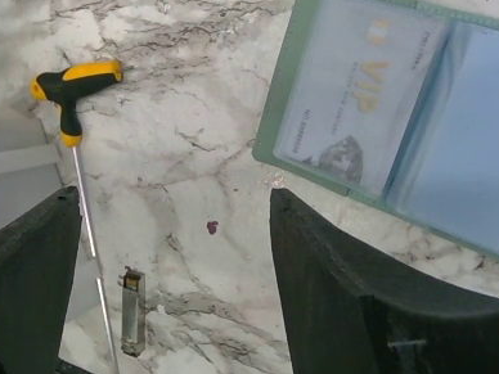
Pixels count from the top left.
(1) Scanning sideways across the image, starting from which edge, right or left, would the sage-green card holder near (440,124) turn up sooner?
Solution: right
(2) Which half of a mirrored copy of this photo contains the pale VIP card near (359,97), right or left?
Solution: left
